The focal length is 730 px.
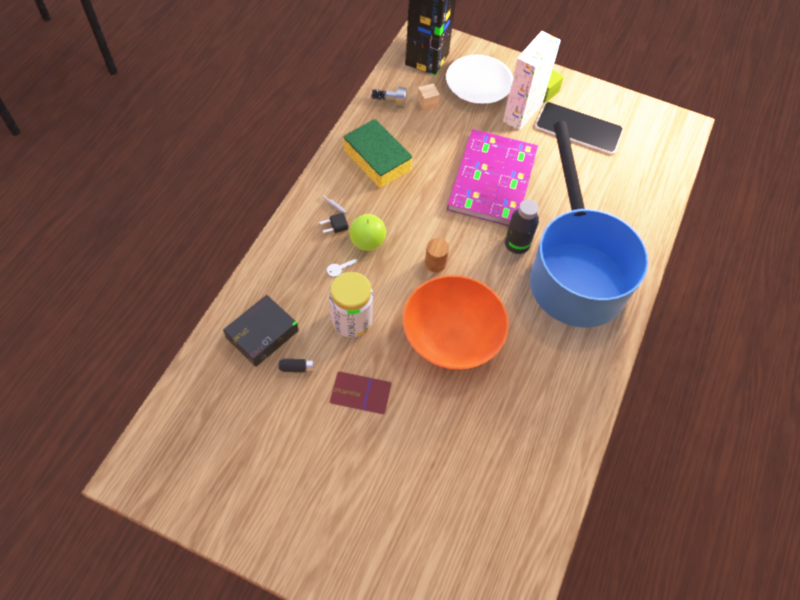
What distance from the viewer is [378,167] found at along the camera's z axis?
4.197 feet

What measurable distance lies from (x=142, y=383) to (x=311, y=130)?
0.986 metres

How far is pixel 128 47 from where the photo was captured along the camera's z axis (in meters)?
2.548

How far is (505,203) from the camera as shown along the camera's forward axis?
128.0 centimetres

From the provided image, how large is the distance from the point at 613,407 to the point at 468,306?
273 mm

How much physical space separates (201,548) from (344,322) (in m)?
0.375

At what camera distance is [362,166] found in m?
1.315

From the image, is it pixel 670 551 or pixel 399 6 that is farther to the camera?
pixel 399 6

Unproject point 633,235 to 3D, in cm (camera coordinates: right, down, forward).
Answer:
(37.5, -10.3, 116.8)

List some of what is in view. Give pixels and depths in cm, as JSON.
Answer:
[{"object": "block", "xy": [428, 97], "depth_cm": 137.8}, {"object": "bolt", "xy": [391, 96], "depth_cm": 138.3}]

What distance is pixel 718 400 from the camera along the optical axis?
6.477 ft

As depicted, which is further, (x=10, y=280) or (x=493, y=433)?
(x=10, y=280)

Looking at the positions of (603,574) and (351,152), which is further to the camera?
(603,574)

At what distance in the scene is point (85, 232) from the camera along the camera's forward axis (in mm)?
2159

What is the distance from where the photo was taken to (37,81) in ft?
8.040

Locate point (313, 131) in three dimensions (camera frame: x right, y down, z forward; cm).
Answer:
(-28.4, -55.3, 239.1)

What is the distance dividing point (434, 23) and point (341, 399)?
28.42 inches

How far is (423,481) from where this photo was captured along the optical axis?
41.19 inches
